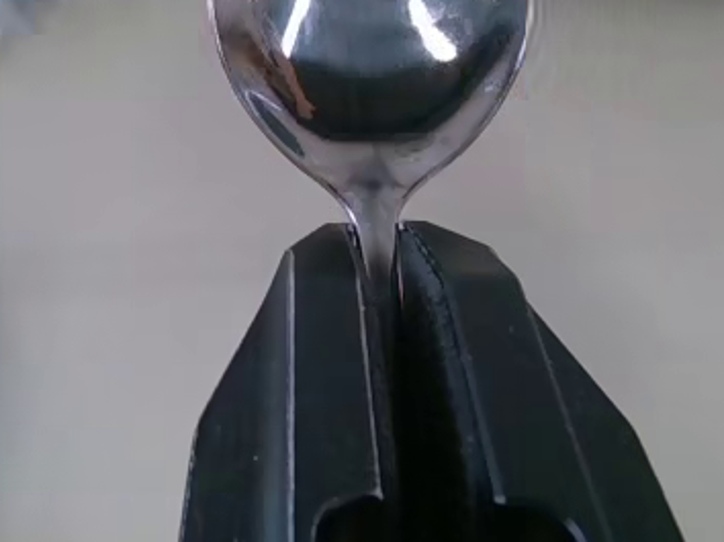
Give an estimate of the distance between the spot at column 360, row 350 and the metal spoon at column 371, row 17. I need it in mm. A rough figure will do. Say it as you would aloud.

Fifty-five millimetres

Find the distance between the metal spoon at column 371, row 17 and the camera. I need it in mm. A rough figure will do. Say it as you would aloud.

One hundred six millimetres

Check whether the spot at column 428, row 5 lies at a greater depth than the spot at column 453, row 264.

Yes

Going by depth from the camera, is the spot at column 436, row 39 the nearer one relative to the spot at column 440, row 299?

No

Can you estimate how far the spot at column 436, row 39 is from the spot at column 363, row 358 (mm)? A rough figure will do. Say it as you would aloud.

Fifty-five millimetres

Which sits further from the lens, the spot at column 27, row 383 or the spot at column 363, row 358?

The spot at column 27, row 383

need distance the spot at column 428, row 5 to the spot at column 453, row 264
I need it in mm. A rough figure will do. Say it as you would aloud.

Forty-four millimetres

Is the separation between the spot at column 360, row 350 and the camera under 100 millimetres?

Yes

